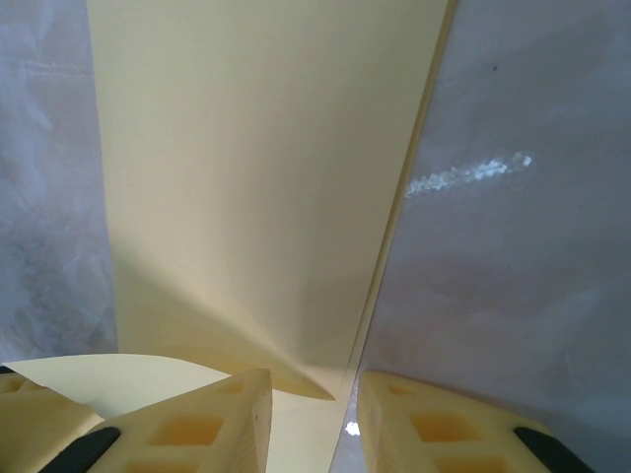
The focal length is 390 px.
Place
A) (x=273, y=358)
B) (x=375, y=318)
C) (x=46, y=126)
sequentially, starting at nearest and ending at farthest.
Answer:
1. (x=375, y=318)
2. (x=273, y=358)
3. (x=46, y=126)

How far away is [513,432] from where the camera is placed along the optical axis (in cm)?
6.2

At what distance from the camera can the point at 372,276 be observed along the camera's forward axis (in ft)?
0.27

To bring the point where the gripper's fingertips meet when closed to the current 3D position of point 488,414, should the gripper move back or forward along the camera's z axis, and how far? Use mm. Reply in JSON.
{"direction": "back", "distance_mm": 26}

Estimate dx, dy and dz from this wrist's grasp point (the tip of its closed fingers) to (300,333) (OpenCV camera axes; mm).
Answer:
(-5, -12, 5)

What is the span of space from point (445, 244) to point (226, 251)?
0.06m

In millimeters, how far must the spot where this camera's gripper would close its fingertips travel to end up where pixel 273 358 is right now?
19

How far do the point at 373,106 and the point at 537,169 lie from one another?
0.099 feet

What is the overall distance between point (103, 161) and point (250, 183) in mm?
64

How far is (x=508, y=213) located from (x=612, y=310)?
0.02m

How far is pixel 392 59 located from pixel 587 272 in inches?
1.87

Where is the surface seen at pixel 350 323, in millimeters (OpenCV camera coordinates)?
(8, 19, 89)

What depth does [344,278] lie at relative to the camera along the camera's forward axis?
86 mm

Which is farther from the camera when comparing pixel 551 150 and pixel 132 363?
pixel 132 363

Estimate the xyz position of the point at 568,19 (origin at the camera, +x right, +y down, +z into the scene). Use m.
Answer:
(0.035, -0.031, 0.053)

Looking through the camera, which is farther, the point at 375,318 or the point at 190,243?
the point at 190,243

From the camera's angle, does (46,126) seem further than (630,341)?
Yes

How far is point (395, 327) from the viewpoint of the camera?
0.08 meters

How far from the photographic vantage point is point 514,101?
0.06 m

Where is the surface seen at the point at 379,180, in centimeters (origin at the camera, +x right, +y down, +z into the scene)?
(1.2, -1.2, 7.5)

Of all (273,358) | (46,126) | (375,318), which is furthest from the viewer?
(46,126)

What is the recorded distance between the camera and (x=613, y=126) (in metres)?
0.05

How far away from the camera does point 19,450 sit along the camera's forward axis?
14.5 cm

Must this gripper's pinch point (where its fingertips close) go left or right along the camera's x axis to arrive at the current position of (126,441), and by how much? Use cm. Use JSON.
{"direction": "left", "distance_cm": 3.0}

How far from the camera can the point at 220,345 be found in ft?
0.39

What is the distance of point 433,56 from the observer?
0.209 feet
